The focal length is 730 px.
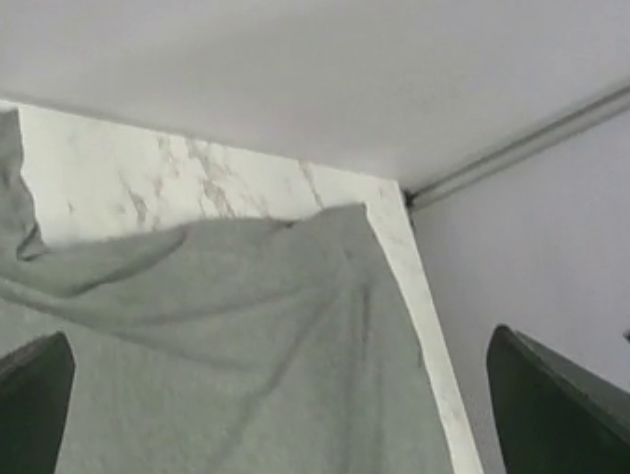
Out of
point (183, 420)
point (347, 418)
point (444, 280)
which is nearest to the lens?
point (183, 420)

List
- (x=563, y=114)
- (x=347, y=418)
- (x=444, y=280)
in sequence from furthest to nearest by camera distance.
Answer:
(x=444, y=280)
(x=563, y=114)
(x=347, y=418)

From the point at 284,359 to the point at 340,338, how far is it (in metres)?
0.097

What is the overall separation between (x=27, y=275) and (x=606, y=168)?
2.244 ft

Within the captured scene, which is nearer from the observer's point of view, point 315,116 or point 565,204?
point 315,116

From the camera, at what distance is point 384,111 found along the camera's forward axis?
78.7 cm

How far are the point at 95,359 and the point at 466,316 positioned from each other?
0.590 meters

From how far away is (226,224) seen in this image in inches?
28.12

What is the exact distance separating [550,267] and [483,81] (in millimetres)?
284

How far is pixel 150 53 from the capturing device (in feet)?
1.895

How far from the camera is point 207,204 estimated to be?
70.8cm

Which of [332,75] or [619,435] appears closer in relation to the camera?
[619,435]

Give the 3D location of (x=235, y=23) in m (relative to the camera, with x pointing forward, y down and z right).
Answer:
(0.569, -0.165, -0.062)

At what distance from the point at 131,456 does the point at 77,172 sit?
23.5 cm

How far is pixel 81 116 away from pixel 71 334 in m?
0.200

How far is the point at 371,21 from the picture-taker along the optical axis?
61.6 cm

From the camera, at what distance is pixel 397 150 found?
2.959 feet

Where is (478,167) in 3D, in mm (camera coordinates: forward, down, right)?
(992, -93, 217)

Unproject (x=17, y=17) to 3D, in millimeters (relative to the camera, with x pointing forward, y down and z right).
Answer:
(495, -151, -204)

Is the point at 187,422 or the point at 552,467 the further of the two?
the point at 187,422

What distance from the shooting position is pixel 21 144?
565 mm

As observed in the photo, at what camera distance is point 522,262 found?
96.0cm

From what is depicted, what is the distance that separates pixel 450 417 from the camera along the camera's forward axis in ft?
2.918
